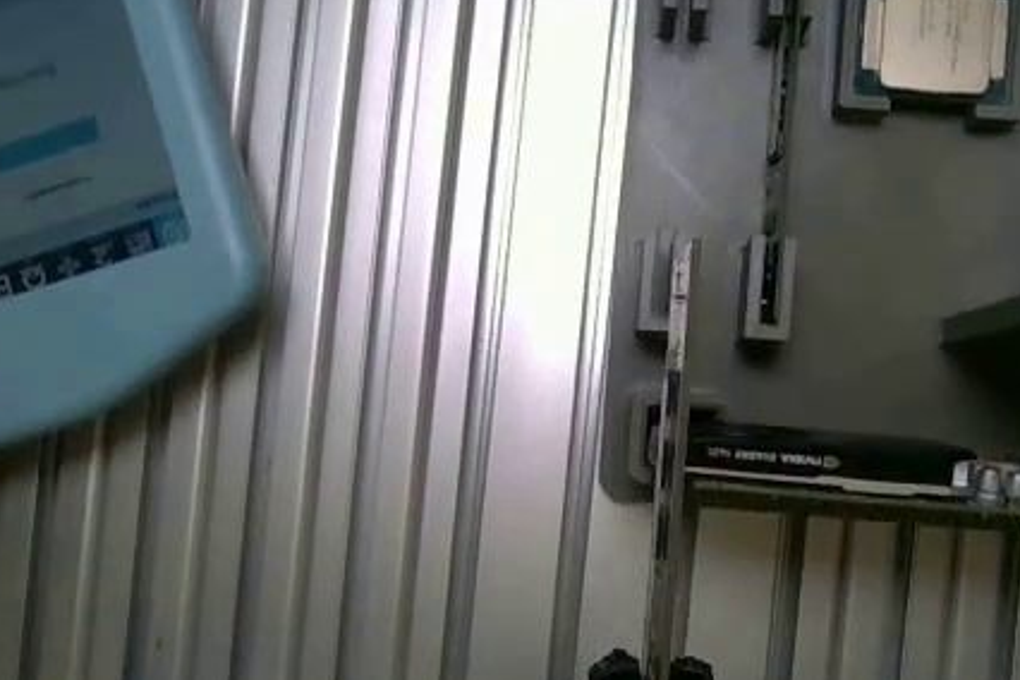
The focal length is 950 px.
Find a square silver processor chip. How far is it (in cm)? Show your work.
Pixel: (935, 29)
Edges: (865, 29), (1006, 36)
Apparent size = √((1006 - 865)² + (36 - 29)²) = 141 px
Physical size ≈ 4.8 cm
Depth = focal length · physical size / apparent size = 950 · 4.8 / 141 = 32.3 cm
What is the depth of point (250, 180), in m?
0.349
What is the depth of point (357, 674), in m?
0.344
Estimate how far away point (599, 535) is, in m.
0.344
